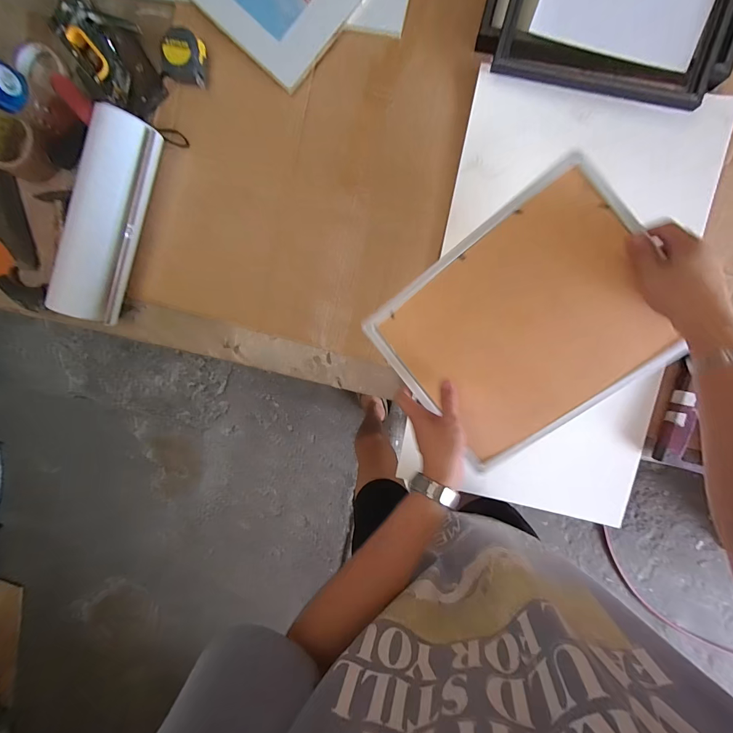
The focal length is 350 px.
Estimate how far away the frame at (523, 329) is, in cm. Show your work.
Endpoints: (421, 403), (640, 222)
Real size: about 36.5 cm
Size in the image = sqrt((640 - 421)^2 + (403 - 222)^2) = 284 px
Distance from the camera = focal length * real size / size in the image = 350 * 36.5 / 284 = 45.0 cm
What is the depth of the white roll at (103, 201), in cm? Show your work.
Endpoints: (131, 114), (78, 319)
Real size: about 33.3 cm
Size in the image = sqrt((131 - 78)^2 + (319 - 114)^2) = 212 px
Distance from the camera = focal length * real size / size in the image = 350 * 33.3 / 212 = 55.0 cm
